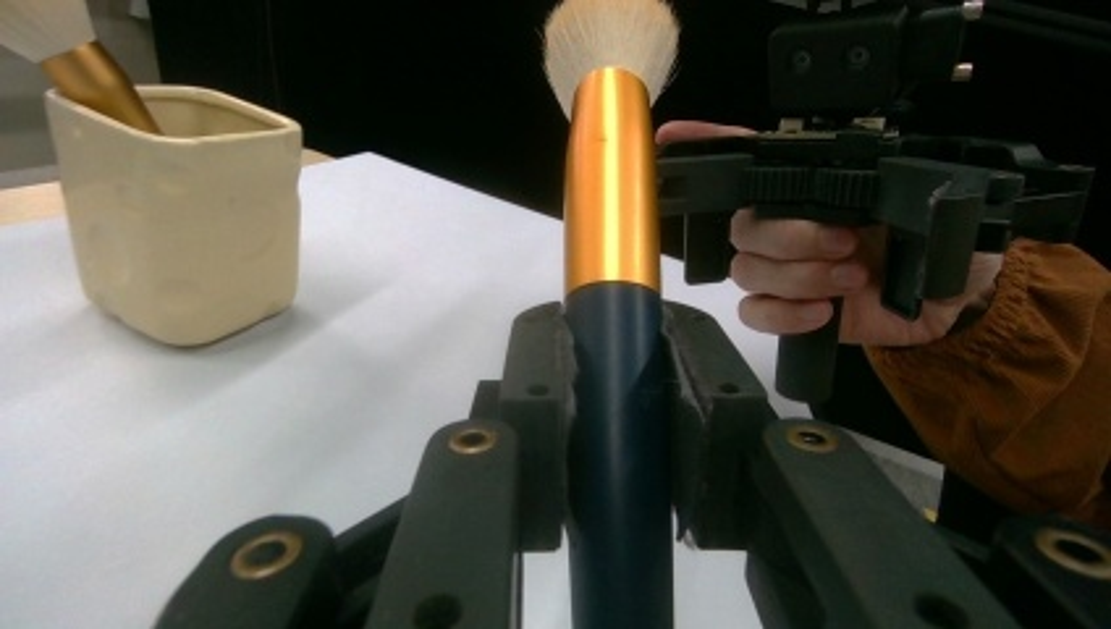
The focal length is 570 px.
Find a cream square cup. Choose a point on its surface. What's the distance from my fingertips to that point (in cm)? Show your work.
Where the fingertips would meet: pixel (604, 352), depth ~ 11.4 cm
Cream square cup: pixel (182, 203), depth ~ 24.5 cm
Forward = object depth - fingertip depth = 24.5 - 11.4 = 13.1 cm
Right of the fingertips ~ -17.2 cm
Down from the fingertips ~ -5.6 cm
Total distance = sqrt(forward**2 + right**2 + down**2) = sqrt(13.1**2 + (-17.2)**2 + (-5.6)**2) = 22.3 cm
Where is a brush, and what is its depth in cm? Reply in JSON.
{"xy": [48, 32], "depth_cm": 22.5}
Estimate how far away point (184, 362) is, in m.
0.277
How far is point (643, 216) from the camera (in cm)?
9.3
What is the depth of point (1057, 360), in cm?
25.6
